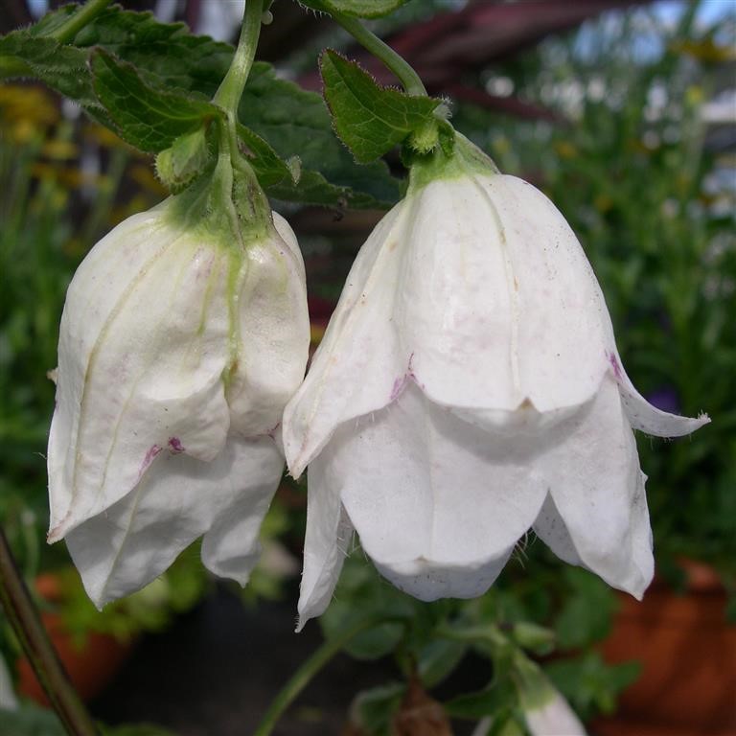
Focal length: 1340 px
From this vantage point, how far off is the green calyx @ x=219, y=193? 14.7 centimeters
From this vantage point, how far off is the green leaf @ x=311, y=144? 18.0 centimeters
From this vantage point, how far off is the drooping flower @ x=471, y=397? 13.8 centimeters
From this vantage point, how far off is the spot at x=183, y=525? 15.3 centimeters
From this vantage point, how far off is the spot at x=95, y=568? 15.2 centimeters
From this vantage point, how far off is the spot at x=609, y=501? 14.2 centimeters
